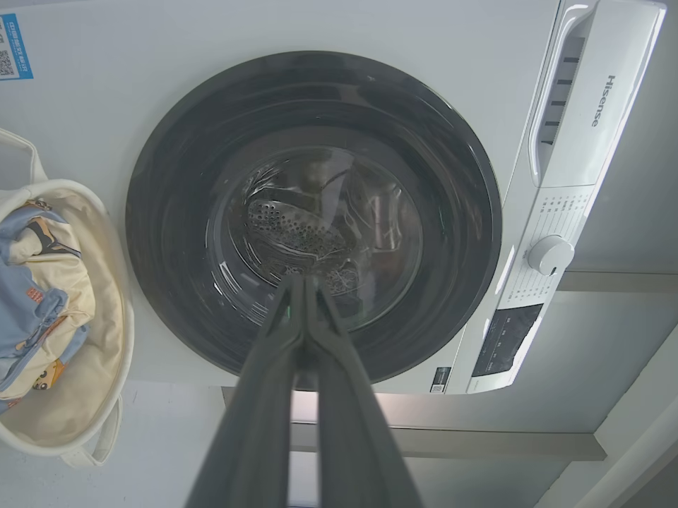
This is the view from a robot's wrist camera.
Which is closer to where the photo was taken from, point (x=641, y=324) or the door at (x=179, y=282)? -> The door at (x=179, y=282)
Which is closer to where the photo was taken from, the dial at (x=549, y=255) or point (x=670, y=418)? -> The dial at (x=549, y=255)
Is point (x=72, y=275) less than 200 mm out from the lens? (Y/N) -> N
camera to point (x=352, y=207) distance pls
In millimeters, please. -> 491 mm
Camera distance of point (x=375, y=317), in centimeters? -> 57.0 cm
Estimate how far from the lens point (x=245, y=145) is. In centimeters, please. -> 40.7 cm
